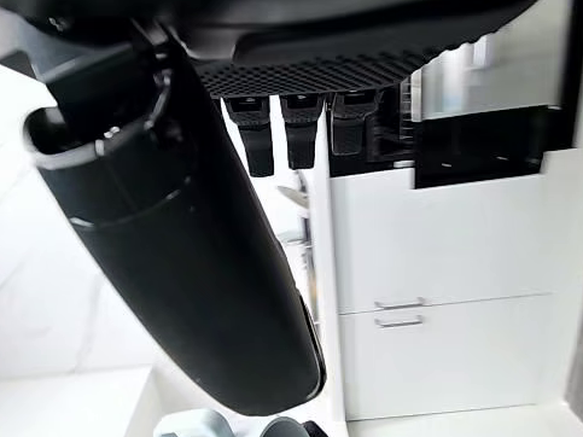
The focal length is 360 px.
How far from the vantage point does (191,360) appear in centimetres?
7.5

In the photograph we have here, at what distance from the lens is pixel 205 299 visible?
0.07m

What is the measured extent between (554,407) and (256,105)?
1.45 metres

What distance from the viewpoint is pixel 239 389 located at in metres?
0.08

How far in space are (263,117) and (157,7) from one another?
0.323ft

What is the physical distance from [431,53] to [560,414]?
1460 millimetres

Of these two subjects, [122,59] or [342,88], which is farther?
[342,88]

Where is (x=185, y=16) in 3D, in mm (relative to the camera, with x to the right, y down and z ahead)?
(-14, -27, 49)

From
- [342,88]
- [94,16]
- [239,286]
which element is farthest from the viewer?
[342,88]

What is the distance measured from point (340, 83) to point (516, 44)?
79.3cm

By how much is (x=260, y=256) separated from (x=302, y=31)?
39mm

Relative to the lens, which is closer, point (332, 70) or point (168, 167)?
point (168, 167)

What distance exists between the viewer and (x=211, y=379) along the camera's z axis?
0.08m

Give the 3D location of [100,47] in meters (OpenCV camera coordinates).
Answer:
(-0.025, -0.023, 0.047)

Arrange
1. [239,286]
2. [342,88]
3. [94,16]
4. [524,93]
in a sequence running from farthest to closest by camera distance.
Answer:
[524,93]
[342,88]
[239,286]
[94,16]

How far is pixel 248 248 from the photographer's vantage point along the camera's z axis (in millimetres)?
66

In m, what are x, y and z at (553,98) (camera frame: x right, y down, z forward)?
(0.504, -0.232, 0.742)

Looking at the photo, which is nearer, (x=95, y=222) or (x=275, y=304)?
(x=95, y=222)

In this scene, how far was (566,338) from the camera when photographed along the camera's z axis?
3.599ft

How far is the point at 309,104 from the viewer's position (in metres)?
0.14

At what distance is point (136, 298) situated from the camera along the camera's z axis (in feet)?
0.21

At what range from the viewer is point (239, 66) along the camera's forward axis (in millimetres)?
68

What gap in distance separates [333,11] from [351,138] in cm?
12.2
